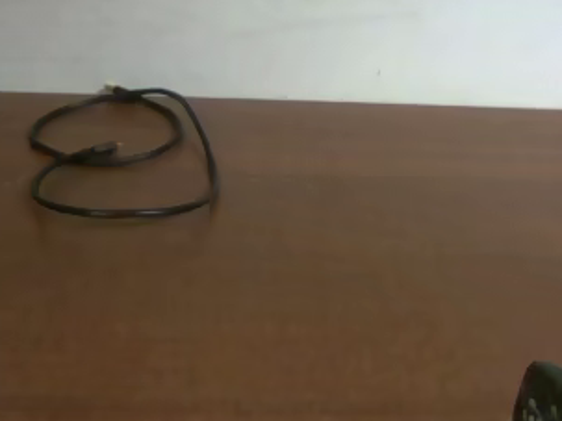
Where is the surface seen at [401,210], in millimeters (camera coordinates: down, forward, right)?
(-1, 467, 91)

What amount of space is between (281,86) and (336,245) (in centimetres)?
25.3

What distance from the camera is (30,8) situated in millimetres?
568

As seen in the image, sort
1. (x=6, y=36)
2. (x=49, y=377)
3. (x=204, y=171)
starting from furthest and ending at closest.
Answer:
(x=6, y=36) → (x=204, y=171) → (x=49, y=377)

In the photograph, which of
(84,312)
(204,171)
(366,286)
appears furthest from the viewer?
(204,171)

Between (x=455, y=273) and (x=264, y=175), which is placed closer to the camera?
(x=455, y=273)

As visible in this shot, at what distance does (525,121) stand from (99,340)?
471 mm

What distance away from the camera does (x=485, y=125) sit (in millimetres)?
601

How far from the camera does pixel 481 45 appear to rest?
1.993 feet

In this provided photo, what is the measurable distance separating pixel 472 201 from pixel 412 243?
0.08 metres

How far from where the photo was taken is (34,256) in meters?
0.40

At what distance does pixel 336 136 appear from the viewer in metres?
0.57

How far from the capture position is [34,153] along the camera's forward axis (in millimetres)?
511

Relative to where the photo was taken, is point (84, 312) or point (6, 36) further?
point (6, 36)

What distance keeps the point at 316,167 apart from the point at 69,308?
24.1cm

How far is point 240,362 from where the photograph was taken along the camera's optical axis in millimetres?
334

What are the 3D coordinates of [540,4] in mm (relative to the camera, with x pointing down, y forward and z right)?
(-199, 585, 250)

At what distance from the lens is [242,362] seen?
334 millimetres

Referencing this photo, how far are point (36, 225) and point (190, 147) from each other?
161 millimetres

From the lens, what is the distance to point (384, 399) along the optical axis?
321 mm

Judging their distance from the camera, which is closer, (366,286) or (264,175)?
(366,286)

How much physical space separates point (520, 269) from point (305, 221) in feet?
0.49

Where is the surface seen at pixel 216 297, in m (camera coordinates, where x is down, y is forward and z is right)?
(0.054, 0.377, -0.041)
